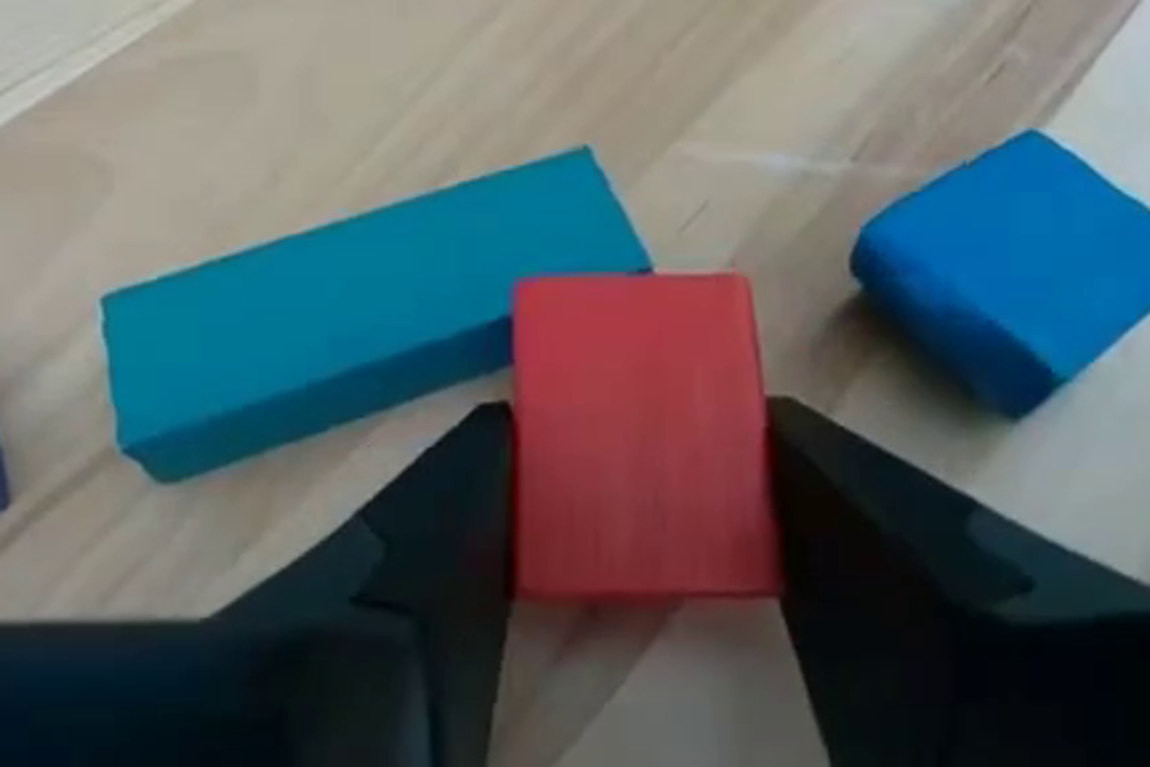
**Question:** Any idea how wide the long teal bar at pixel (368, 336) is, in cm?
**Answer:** 2.6 cm, roughly.

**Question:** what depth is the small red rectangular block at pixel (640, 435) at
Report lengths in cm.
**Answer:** 9.9 cm or so.

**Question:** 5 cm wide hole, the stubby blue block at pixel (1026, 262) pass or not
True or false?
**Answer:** true

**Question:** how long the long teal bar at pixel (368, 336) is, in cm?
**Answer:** About 7.2 cm, I think.

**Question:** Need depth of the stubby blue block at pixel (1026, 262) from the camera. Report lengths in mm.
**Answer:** Looks like 109 mm.

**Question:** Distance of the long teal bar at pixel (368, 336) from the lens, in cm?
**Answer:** 11.2 cm from the camera.

